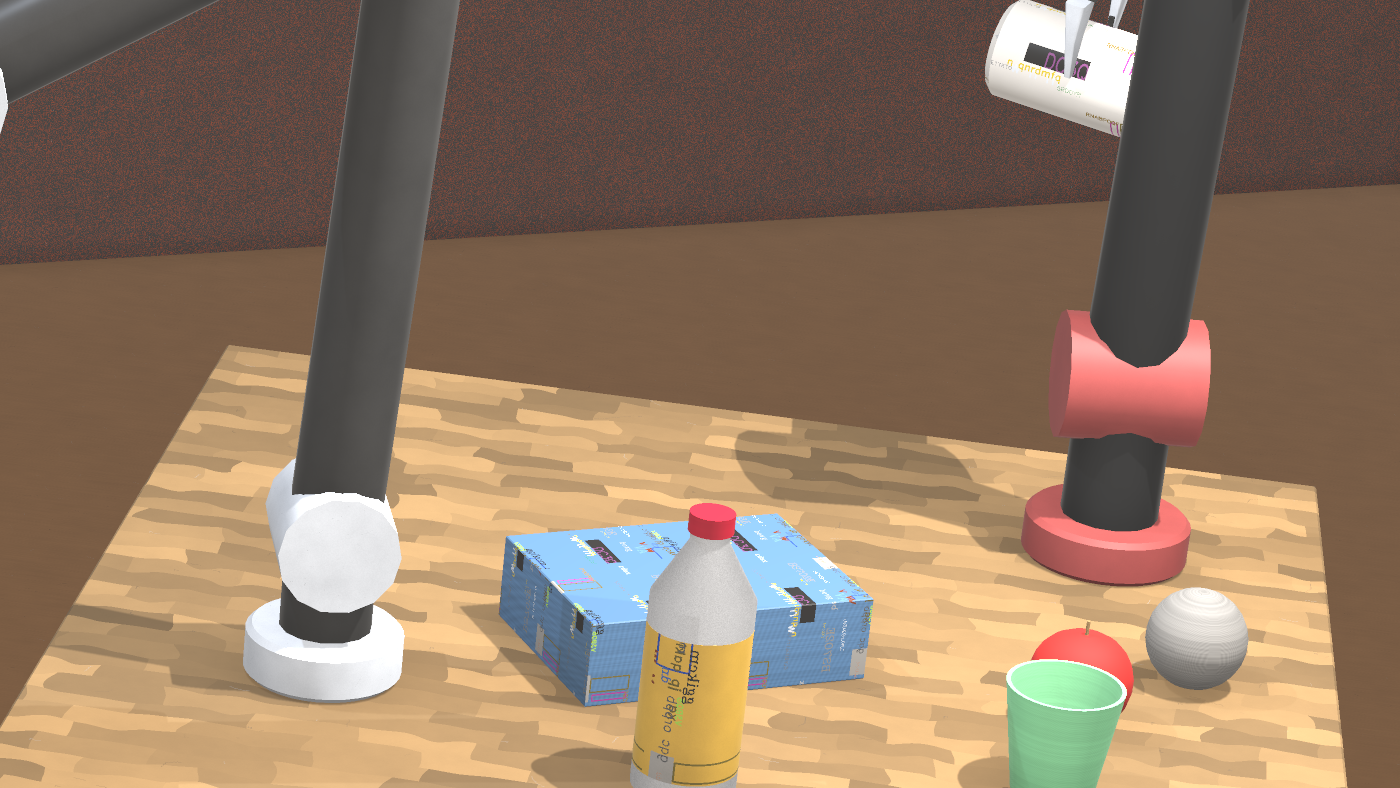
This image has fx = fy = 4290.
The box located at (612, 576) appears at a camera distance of 9.7 feet.
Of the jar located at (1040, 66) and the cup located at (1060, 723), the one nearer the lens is the cup.
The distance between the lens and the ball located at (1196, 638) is 9.8 feet.
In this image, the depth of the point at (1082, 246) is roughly 22.4 feet.
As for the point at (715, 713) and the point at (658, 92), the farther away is the point at (658, 92).
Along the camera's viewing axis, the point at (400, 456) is 10.8 feet out.
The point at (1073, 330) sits 10.4 feet from the camera.
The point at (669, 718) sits 9.0 feet from the camera.
